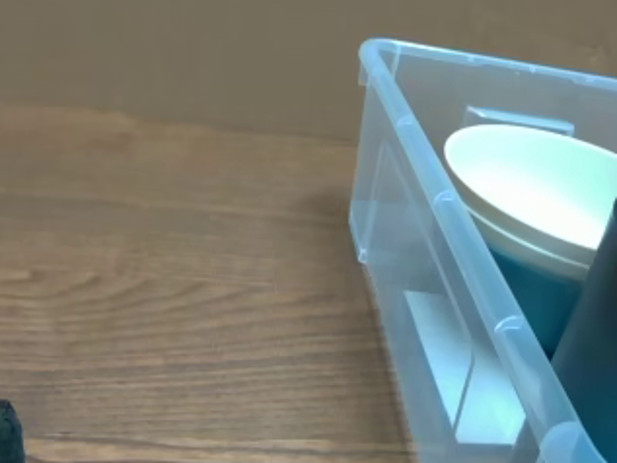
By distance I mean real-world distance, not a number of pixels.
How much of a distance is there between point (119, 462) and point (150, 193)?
0.782 feet

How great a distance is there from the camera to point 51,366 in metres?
0.323

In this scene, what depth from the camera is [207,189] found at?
19.71 inches

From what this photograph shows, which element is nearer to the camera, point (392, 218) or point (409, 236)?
point (409, 236)

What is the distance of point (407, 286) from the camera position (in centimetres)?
34.2

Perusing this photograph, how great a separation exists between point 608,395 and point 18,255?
340 mm

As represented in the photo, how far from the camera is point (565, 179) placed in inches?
16.45

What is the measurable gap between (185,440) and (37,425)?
6.6cm

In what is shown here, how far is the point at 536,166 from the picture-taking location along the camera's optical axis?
42.3 cm

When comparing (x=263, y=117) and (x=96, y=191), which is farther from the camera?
(x=263, y=117)

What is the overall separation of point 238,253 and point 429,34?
11.54 inches

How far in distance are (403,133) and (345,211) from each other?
195mm

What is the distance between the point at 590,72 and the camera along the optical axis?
61.5 cm

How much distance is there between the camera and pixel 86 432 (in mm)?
293

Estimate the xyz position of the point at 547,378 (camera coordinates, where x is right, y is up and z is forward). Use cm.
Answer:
(6.8, -4.2, 17.8)

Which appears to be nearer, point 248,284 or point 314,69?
point 248,284

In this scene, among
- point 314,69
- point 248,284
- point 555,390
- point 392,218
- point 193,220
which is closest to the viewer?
point 555,390

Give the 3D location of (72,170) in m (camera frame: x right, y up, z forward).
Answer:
(-0.179, 0.047, 0.489)

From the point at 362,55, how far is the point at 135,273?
0.202 meters

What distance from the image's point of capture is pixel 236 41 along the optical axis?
1.854 feet

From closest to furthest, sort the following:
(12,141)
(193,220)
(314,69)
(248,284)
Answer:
(248,284) < (193,220) < (12,141) < (314,69)

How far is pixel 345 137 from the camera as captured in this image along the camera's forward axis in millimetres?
625

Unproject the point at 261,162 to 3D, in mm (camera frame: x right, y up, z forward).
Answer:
(-41, 61, 556)
